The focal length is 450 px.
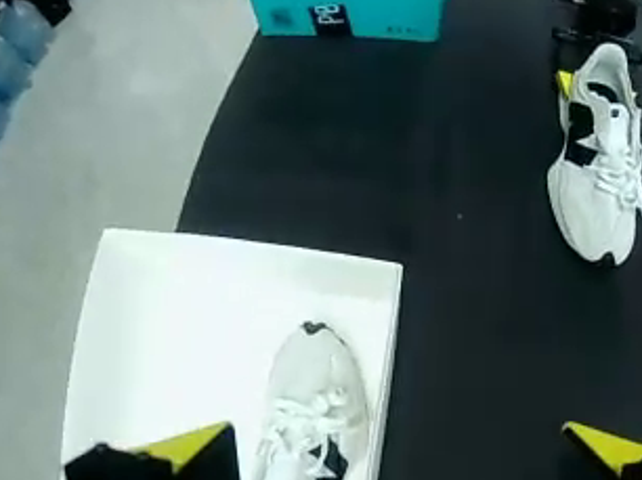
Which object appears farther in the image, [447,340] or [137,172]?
[137,172]

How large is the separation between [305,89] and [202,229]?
0.250m

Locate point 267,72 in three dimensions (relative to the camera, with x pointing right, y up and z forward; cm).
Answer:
(-8.9, 26.1, 65.5)

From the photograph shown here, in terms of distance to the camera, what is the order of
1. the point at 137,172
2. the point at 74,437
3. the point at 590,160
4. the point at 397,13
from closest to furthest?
the point at 74,437
the point at 590,160
the point at 397,13
the point at 137,172

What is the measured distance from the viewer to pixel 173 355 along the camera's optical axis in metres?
0.508

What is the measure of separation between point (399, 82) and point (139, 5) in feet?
7.294

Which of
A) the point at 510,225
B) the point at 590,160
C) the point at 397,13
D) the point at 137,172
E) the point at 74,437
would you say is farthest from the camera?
the point at 137,172

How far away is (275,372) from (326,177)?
0.844 feet

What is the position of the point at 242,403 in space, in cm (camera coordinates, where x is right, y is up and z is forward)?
(-9.4, -18.2, 47.4)

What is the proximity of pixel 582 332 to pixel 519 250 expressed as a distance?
123mm

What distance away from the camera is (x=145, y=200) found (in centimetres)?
156.8

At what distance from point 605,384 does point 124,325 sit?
0.554 meters

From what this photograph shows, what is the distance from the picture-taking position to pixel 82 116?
1.841m

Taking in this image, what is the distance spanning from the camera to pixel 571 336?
0.433m

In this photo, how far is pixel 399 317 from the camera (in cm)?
47.9

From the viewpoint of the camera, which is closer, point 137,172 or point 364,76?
point 364,76

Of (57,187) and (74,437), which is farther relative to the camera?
(57,187)

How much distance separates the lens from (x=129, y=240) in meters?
0.420

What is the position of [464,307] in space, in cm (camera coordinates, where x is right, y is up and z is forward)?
(15.9, -7.4, 47.0)

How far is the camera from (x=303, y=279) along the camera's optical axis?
0.450 metres

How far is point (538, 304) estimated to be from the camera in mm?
454

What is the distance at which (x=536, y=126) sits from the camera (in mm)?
540
